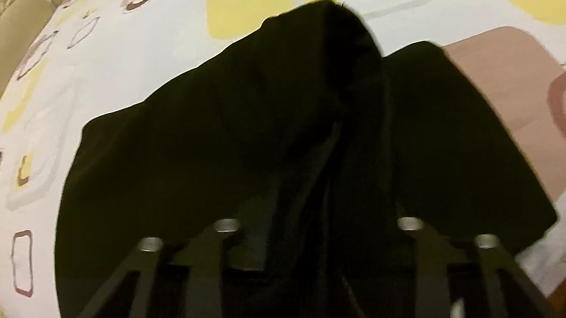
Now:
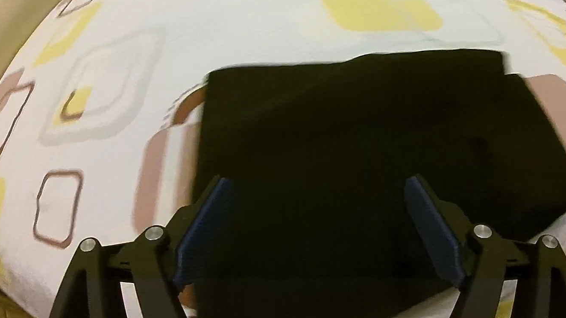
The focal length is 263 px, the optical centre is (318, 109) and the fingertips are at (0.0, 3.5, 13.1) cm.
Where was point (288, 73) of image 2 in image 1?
[117, 117]
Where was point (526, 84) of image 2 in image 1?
[445, 53]
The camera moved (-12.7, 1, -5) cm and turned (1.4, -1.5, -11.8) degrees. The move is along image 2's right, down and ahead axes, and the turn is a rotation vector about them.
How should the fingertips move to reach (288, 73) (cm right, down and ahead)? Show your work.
Match in image 1: (117, 117)
Lens distortion: too large to triangulate
Estimated depth: about 22.5 cm
Right of the camera = (x - centre x) * depth / focal length = (288 - 318) * 22.5 / 263 = -2.6 cm
Down from the camera = (y - centre y) * depth / focal length = (73 - 109) * 22.5 / 263 = -3.1 cm
From the fingertips = (right, down, depth) - fingertips = (-2.6, -3.1, 22.5) - (0.0, 3.5, 13.1) = (-2.6, -6.6, 9.4) cm
Would closing now pinch that exact spot? no
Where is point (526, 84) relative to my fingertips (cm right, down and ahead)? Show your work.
Match in image 1: (445, 53)
Lens distortion: too large to triangulate
Estimated depth: about 22.3 cm
Right of the camera: about 23.1 cm
Down from the camera: about -2.8 cm
From the fingertips = (right, down, depth) - fingertips = (23.1, -2.8, 22.3) - (0.0, 3.5, 13.1) = (23.1, -6.3, 9.2) cm
Would closing now pinch that exact spot? no
